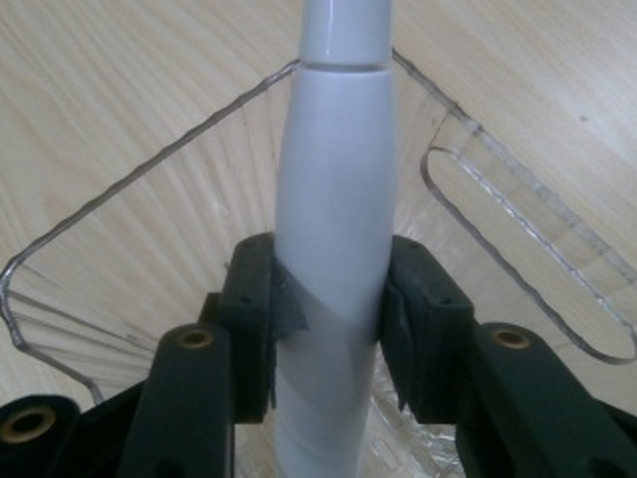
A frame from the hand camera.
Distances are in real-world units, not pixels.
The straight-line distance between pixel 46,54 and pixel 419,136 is 8.1 inches.
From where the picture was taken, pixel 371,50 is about 3.1 inches away.
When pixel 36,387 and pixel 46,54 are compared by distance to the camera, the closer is pixel 36,387.
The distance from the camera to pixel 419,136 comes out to 8.7 inches.
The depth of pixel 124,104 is 8.6 inches.
